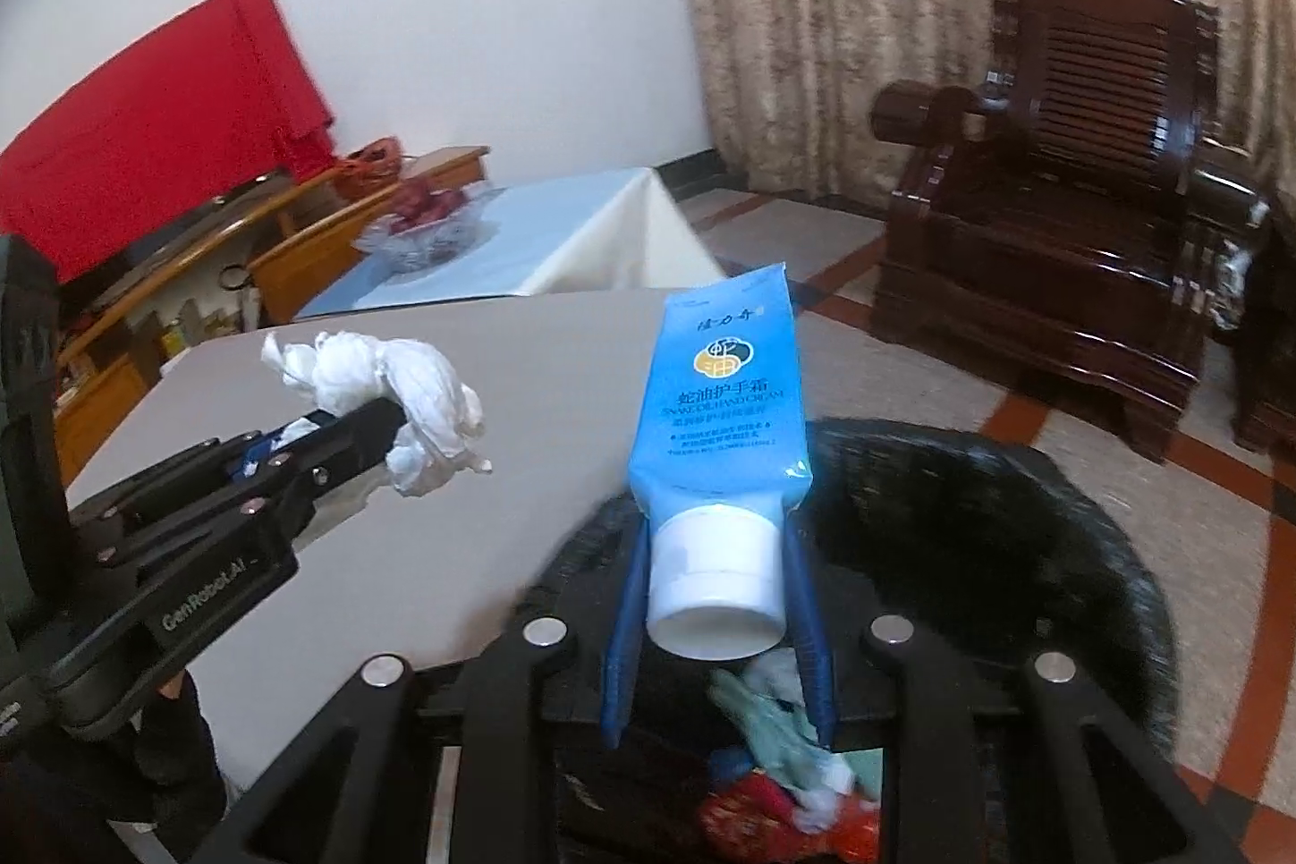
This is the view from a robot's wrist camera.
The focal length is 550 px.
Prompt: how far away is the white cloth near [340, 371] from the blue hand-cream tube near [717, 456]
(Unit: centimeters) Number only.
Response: 12.0

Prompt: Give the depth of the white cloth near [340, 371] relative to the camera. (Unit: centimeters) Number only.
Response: 14.2

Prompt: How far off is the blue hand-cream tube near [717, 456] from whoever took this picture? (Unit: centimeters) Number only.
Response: 13.3

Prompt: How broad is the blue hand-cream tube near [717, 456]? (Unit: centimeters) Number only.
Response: 4.4

